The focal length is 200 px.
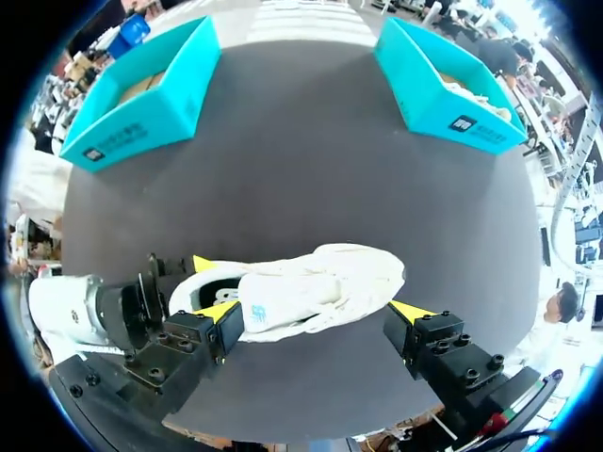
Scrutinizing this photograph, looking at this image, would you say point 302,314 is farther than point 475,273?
No

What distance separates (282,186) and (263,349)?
0.828 ft

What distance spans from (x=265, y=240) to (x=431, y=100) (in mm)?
356

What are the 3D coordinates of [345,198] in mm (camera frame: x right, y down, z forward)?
(47, -51, 298)

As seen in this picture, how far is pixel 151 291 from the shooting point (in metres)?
0.175

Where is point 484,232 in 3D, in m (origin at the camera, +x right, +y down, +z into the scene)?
(0.385, 0.001, 0.328)

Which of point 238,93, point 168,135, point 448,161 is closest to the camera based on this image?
point 168,135

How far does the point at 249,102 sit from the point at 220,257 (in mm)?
285

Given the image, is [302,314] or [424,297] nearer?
[302,314]

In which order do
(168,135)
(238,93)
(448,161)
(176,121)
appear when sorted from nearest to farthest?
(176,121) → (168,135) → (238,93) → (448,161)

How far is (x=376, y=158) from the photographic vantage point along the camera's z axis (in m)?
0.313

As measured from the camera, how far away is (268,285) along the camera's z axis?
178 mm

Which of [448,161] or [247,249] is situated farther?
[448,161]

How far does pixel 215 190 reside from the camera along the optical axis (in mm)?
278

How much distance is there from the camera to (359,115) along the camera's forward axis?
321mm

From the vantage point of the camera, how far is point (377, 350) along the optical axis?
27.8cm

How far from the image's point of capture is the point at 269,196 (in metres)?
0.287

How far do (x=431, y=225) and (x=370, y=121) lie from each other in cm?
22.0

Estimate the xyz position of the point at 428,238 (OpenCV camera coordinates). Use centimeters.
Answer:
(19.8, 1.2, 30.7)

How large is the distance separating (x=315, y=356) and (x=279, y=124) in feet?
1.262

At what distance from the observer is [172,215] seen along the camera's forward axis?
0.871 feet

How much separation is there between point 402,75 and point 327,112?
19.1cm

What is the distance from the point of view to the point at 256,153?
292 mm
